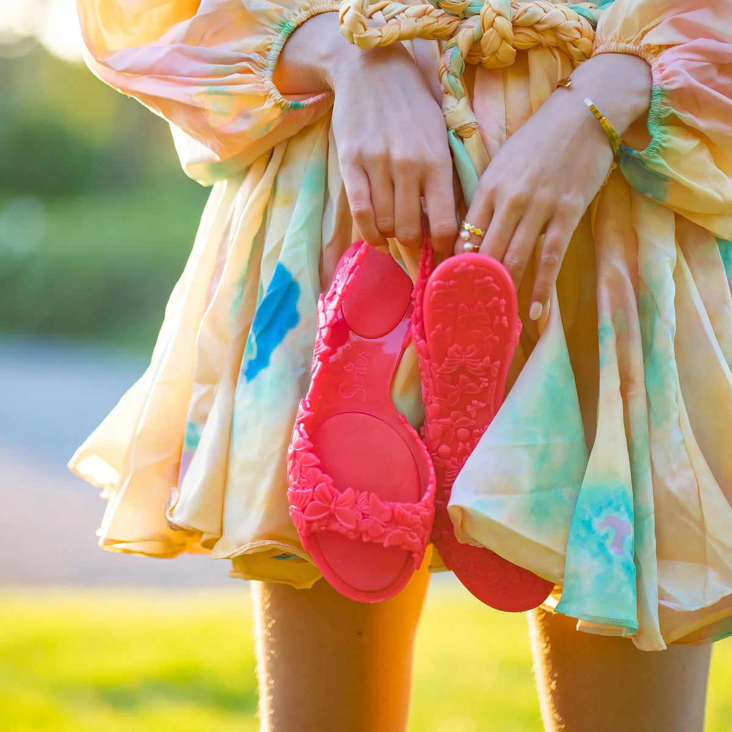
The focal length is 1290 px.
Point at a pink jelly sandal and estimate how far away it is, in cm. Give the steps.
Pixel: (468, 401)
Edge pixels: (456, 257), (485, 603)
Span in pixels = √((485 - 456)² + (603 - 257)²) = 347 px
Actual span ≈ 22.6 cm
Depth = focal length · actual span / span in pixels = 1290 · 22.6 / 347 = 84.0 cm
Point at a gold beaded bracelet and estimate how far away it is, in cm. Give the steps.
Pixel: (599, 118)
Edge pixels: (565, 79), (619, 150)
Span in pixels = √((619 - 565)² + (150 - 79)²) = 89 px
Actual span ≈ 5.9 cm
Depth = focal length · actual span / span in pixels = 1290 · 5.9 / 89 = 85.5 cm
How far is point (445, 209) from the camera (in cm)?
83.8
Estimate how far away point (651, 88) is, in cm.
86.2
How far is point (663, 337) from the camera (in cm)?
85.5
